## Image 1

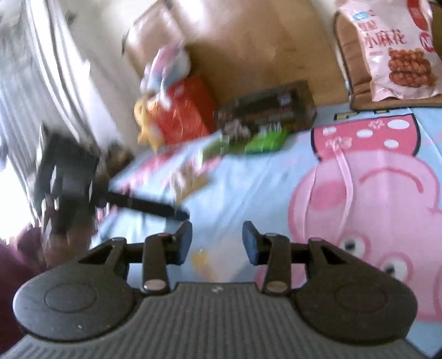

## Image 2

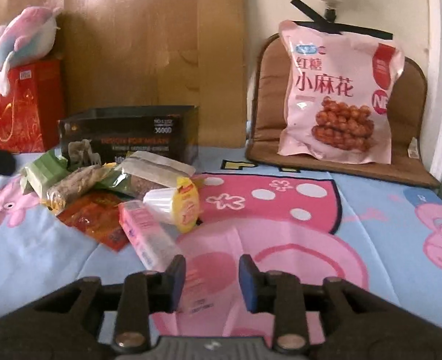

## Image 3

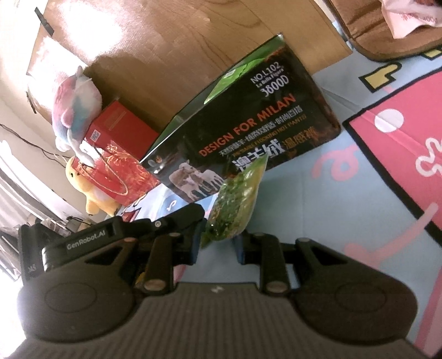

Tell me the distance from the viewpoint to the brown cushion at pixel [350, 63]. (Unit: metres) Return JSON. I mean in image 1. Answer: {"estimate_m": 0.355}
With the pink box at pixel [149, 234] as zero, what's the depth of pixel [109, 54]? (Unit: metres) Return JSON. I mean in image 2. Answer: {"estimate_m": 0.289}
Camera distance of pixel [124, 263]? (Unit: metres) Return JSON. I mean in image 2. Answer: {"estimate_m": 0.203}
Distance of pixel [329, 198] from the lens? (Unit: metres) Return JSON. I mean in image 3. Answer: {"estimate_m": 0.119}
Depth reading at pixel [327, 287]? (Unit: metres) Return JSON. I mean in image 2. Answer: {"estimate_m": 0.080}
